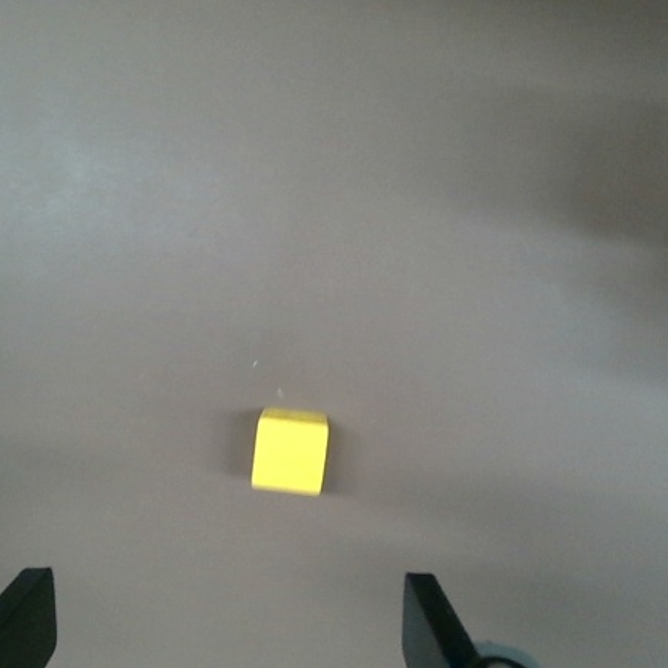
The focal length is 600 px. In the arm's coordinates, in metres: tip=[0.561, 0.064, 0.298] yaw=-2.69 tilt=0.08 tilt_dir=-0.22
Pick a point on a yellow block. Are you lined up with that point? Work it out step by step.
Yellow block: pixel (292, 438)
Spot straight below the gripper: (279, 434)
Gap right in the image ≈ 0.009 m
Gap up in the image ≈ -0.003 m
Image right, in the arm's axes = (cos(yaw), sin(yaw)) = (cos(-2.69), sin(-2.69)) = (-0.900, -0.436)
Image up, in the arm's axes = (-sin(yaw), cos(yaw)) = (0.436, -0.900)
Move = gap right * image right + gap up * image up = 0.009 * (-0.900, -0.436) + (-0.003) * (0.436, -0.900) = (-0.009, -0.001) m
Target = tip + move = (0.561, 0.064) + (-0.009, -0.001) = (0.552, 0.063) m
Distance to move = sqrt((-0.009)^2 + (-0.001)^2) = 0.009 m
Lined up (within 0.02 m)? 0.009 < 0.02, so yes
